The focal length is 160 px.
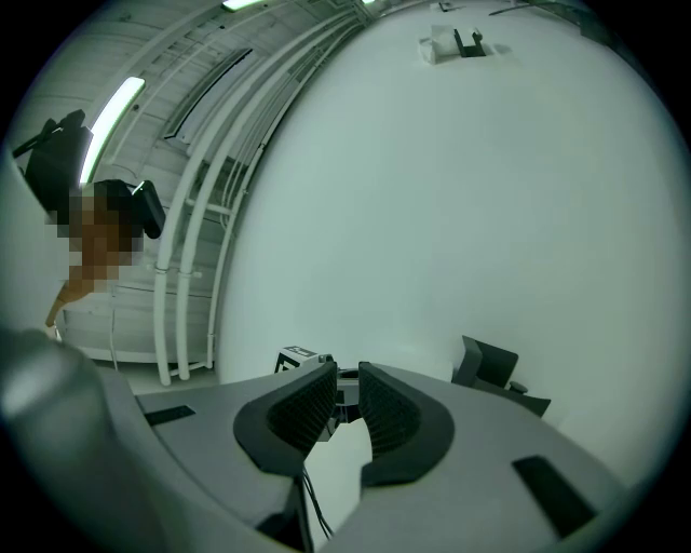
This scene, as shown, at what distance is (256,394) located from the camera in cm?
5.6

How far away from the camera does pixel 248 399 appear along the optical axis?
0.052 meters

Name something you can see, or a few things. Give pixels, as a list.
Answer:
- holder [491,369]

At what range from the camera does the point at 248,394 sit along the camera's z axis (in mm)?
55
